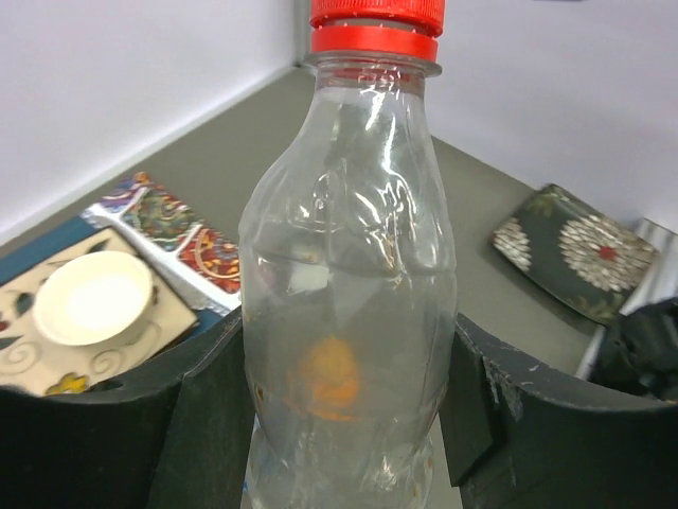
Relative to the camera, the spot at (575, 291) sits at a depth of 575 millimeters.
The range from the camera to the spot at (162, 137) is 716 millimeters.
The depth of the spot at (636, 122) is 587 millimeters.
